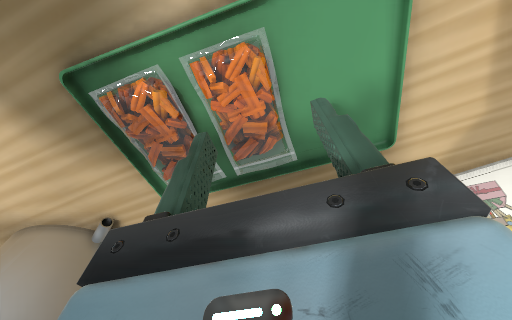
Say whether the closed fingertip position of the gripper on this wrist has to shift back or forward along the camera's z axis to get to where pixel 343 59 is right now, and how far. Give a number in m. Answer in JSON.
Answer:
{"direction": "forward", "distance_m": 0.030}

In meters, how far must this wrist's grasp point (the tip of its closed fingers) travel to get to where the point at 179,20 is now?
0.11

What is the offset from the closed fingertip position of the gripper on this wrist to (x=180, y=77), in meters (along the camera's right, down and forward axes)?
(-0.070, -0.050, 0.036)

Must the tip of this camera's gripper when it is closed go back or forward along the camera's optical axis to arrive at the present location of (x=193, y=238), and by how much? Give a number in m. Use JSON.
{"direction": "back", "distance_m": 0.088}

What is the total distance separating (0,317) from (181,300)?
0.34 metres

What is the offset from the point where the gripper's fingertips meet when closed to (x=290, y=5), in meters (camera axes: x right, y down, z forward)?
(0.023, -0.092, 0.006)

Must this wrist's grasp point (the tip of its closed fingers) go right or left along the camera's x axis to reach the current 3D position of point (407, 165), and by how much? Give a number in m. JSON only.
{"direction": "right", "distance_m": 0.040}

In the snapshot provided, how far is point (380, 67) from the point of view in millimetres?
186

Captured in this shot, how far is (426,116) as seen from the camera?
0.727ft

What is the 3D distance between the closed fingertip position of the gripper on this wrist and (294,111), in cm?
7.3

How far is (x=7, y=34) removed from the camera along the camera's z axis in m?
0.17

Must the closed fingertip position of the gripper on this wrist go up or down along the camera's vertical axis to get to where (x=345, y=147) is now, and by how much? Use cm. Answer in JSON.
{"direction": "down", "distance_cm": 1.7}

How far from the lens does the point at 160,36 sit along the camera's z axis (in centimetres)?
15.9

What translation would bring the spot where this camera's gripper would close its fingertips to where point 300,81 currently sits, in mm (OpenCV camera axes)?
(37, -49, 41)

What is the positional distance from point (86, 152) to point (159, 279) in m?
0.25

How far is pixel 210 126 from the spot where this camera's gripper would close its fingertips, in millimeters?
84

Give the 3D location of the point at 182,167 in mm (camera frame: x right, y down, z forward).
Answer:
(-42, 4, 121)

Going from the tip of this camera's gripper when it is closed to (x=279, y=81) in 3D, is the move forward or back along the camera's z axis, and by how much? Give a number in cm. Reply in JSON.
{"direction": "forward", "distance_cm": 4.0}

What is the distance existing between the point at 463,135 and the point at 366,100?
0.439 ft

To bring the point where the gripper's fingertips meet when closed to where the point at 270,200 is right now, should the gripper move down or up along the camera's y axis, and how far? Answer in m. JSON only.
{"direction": "down", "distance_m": 0.035}
